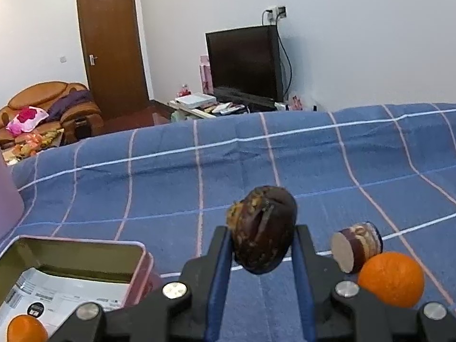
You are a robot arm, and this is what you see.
**Would the dark brown wrinkled fruit at pixel (263, 221) make it through a 13mm-wide passage? Answer yes or no.**
No.

**Identify whichever of the blue checked cloth and the dark brown wrinkled fruit at pixel (263, 221) lies farther from the camera.**
blue checked cloth

**How far apart, point to point, are the dark brown wrinkled fruit at pixel (263, 221) and the blue checked cloth at pixel (403, 169) (mm)? Digits only.**
297

